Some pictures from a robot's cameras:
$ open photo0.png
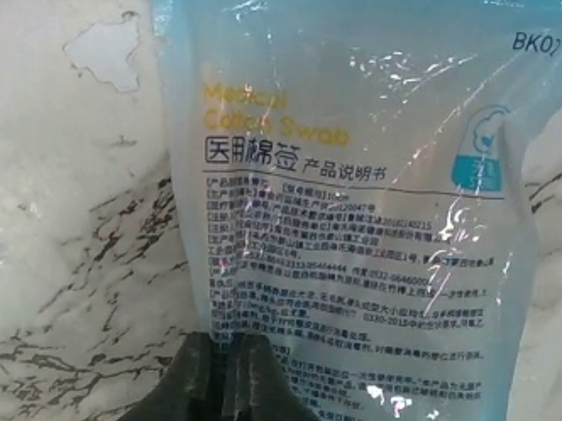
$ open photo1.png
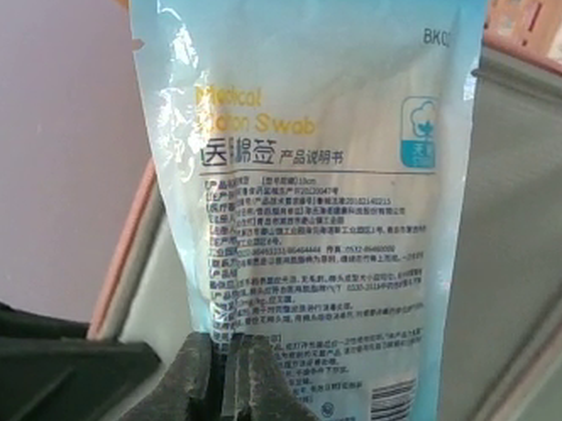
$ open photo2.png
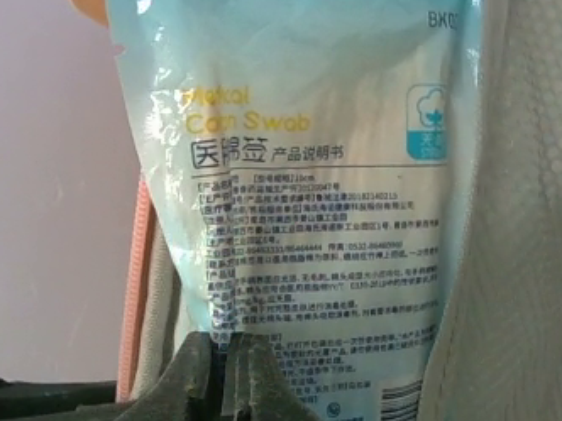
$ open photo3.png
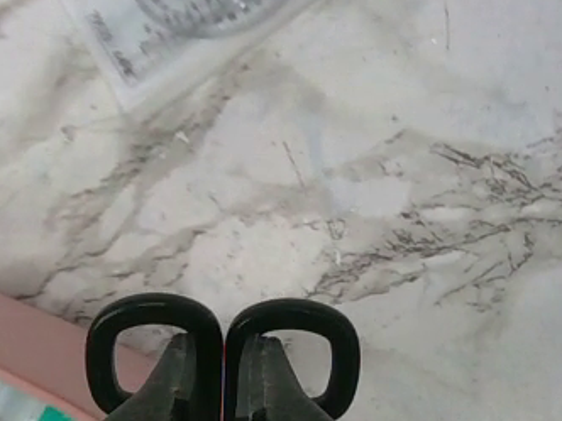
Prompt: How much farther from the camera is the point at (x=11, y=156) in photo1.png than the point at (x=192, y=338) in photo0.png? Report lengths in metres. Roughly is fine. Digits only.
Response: 0.54

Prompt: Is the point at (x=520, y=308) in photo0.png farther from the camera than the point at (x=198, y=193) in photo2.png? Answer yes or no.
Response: Yes

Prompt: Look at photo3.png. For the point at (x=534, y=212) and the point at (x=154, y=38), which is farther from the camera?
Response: point at (x=154, y=38)

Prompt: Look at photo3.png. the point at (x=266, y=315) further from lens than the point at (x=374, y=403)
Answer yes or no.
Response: No

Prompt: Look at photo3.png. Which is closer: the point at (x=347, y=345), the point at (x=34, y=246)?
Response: point at (x=347, y=345)

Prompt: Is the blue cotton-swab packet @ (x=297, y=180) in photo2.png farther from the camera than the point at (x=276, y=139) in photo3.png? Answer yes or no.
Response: No

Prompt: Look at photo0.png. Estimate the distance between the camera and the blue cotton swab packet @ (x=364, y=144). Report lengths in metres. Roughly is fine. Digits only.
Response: 0.15

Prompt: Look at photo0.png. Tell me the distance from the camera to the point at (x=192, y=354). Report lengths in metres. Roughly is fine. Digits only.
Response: 0.12

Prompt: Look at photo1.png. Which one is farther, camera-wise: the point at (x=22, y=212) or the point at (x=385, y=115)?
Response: point at (x=22, y=212)

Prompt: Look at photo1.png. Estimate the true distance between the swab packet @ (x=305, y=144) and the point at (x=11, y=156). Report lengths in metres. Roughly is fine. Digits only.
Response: 0.61

